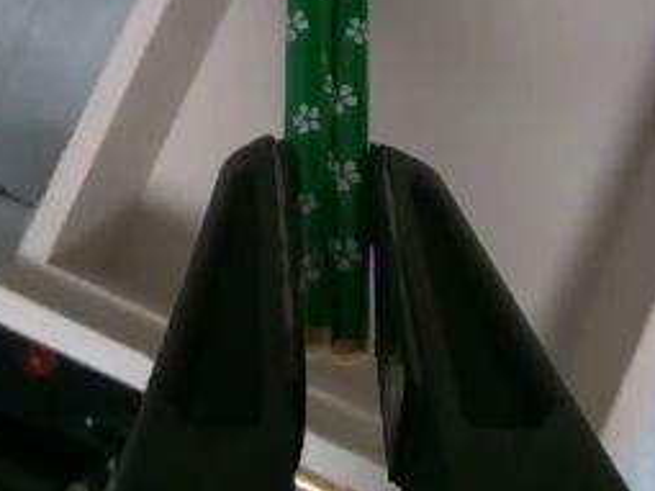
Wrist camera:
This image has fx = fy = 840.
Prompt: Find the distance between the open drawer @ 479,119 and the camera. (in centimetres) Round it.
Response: approx. 60 centimetres

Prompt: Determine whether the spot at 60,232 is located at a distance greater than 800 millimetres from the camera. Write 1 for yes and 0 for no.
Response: 0

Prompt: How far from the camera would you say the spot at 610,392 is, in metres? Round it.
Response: approx. 0.47 metres

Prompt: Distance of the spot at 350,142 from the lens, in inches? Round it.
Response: approx. 5 inches

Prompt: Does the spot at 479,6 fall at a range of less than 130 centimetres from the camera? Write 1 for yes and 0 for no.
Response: 1

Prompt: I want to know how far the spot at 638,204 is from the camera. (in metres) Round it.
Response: approx. 0.55 metres

